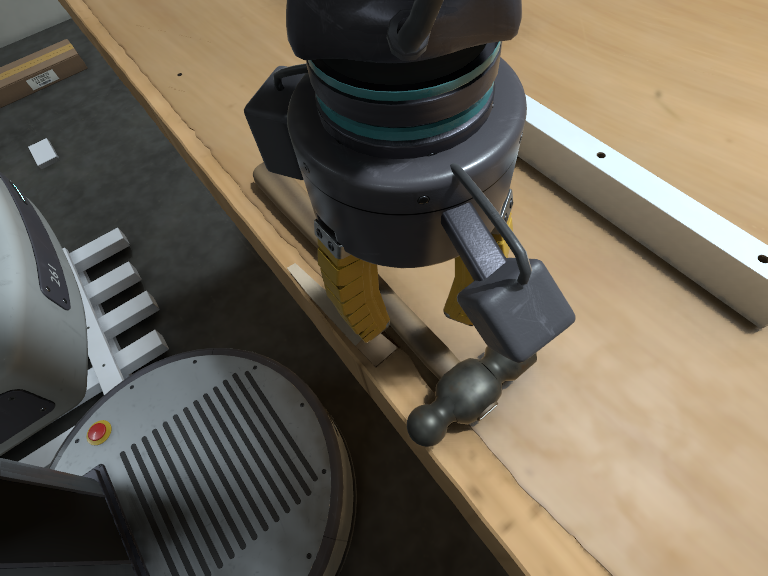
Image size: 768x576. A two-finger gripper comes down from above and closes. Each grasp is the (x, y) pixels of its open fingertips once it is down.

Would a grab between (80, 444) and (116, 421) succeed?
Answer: Yes

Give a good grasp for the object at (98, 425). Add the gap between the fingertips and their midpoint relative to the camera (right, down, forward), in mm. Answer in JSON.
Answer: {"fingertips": [[89, 446], [107, 418]], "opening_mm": 57, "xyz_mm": [-551, 279, 872]}

